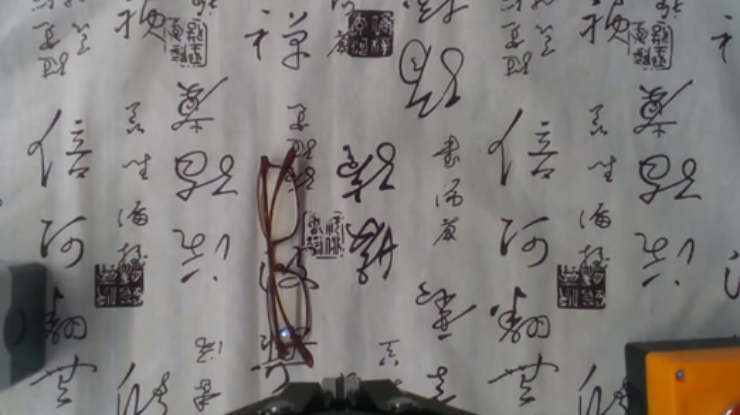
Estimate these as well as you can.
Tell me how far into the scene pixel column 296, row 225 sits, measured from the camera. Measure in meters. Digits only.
0.413
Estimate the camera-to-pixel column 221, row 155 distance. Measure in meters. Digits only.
0.412
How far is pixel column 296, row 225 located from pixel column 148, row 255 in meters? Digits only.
0.098
